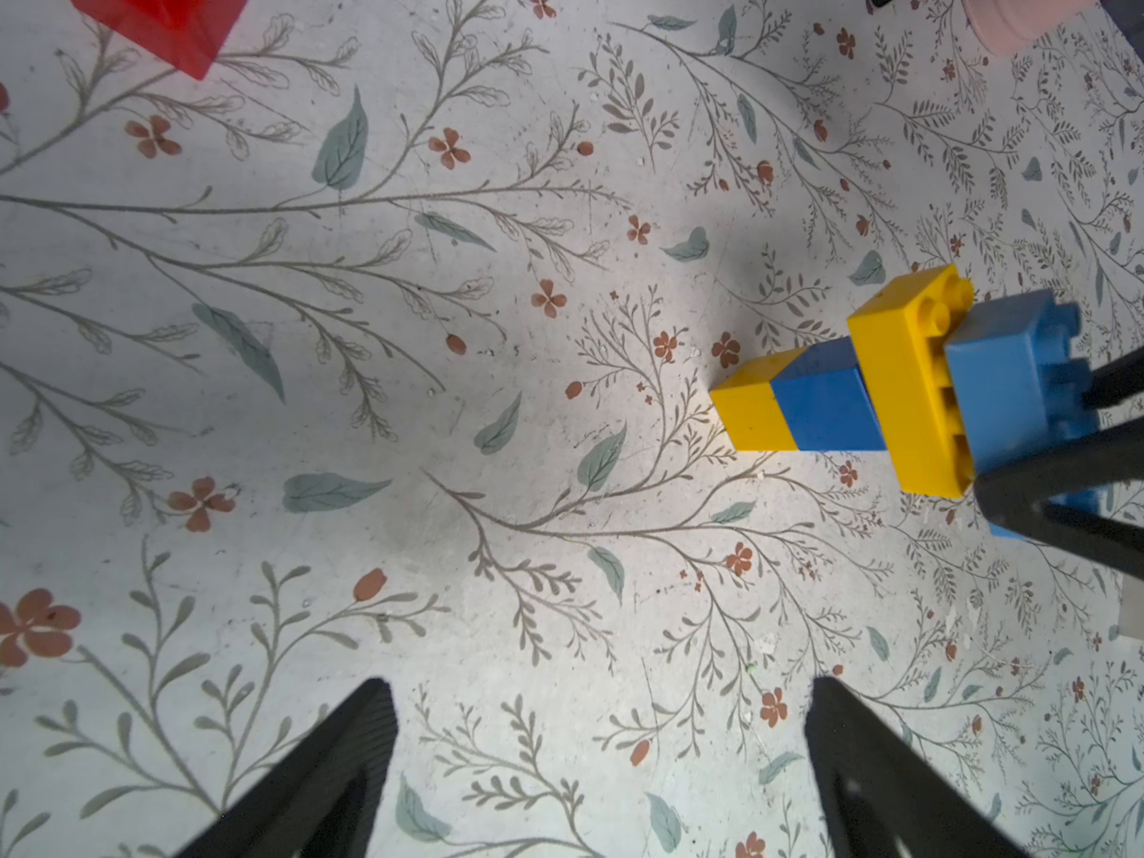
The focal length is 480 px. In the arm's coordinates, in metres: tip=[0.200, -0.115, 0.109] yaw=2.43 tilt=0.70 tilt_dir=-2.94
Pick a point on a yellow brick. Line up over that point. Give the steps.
Yellow brick: at (909, 317)
Going straight down, the gripper lands at: (479, 590)
Gap right in the image ≈ 0.088 m
Gap up in the image ≈ 0.080 m
Image right, in the arm's axes = (cos(yaw), sin(yaw)) = (cos(2.43), sin(2.43)) = (-0.757, 0.653)
Image up, in the arm's axes = (-sin(yaw), cos(yaw)) = (-0.653, -0.757)
Move = gap right × image right + gap up × image up = 0.088 × (-0.757, 0.653) + 0.080 × (-0.653, -0.757) = (-0.119, -0.003) m
Goal = tip + move = (0.200, -0.115) + (-0.119, -0.003) = (0.081, -0.118) m
Distance to move = √((-0.119)² + (-0.003)²) = 0.119 m
Lined up to begin with (within 0.02 m)? 0.119 ≥ 0.02, so no
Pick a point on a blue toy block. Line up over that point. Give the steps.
Blue toy block: at (819, 385)
Going straight down, the gripper lands at: (479, 590)
Gap right in the image ≈ 0.107 m
Gap up in the image ≈ 0.069 m
Image right, in the arm's axes = (cos(yaw), sin(yaw)) = (cos(2.43), sin(2.43)) = (-0.757, 0.653)
Image up, in the arm's axes = (-sin(yaw), cos(yaw)) = (-0.653, -0.757)
Move = gap right × image right + gap up × image up = 0.107 × (-0.757, 0.653) + 0.069 × (-0.653, -0.757) = (-0.126, 0.018) m
Goal = tip + move = (0.200, -0.115) + (-0.126, 0.018) = (0.074, -0.097) m
Distance to move = √((-0.126)² + 0.018²) = 0.127 m
Lined up to begin with (within 0.02 m)? 0.127 ≥ 0.02, so no
